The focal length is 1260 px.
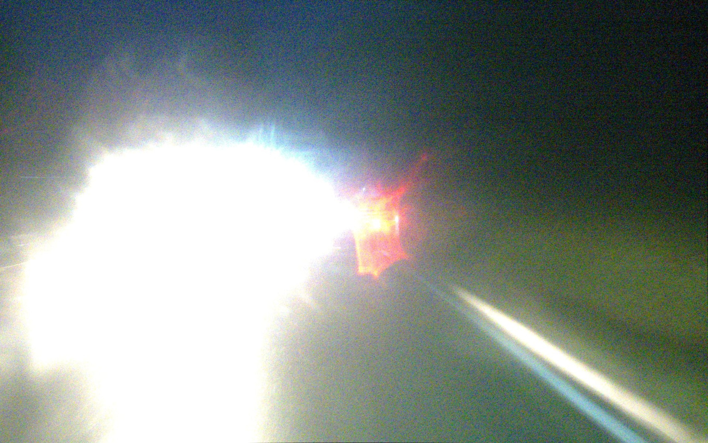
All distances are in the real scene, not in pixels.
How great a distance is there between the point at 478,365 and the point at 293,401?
2.85m

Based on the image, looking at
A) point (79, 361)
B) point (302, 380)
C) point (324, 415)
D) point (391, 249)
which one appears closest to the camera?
point (324, 415)

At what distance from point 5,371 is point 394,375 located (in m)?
3.32

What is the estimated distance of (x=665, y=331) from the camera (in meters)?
13.4

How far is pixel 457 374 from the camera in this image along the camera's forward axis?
11377mm

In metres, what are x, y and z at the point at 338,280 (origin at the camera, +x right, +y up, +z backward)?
(-0.28, -1.34, -26.99)

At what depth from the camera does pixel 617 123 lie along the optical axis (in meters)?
31.7

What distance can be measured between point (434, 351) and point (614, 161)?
19.7 m

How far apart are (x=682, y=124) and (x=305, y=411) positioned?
16945 millimetres

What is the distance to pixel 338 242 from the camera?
2686 cm

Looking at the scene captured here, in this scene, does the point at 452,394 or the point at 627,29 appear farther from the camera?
the point at 627,29

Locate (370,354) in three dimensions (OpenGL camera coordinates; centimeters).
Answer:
(18, -134, -1240)

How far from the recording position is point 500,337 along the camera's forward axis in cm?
1446

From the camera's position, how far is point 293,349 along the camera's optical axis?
42.2 ft

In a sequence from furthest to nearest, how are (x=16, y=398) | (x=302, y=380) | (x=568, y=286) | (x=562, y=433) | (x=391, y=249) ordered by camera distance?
1. (x=391, y=249)
2. (x=568, y=286)
3. (x=302, y=380)
4. (x=16, y=398)
5. (x=562, y=433)

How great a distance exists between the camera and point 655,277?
1590cm

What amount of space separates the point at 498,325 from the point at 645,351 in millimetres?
3530

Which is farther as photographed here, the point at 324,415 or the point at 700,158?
the point at 700,158

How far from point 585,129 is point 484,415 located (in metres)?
25.9

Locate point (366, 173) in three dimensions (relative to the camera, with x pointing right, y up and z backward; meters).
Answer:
(0.32, 0.92, -26.90)

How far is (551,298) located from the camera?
722 inches

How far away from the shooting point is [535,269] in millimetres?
22845

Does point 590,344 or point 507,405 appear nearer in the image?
point 507,405
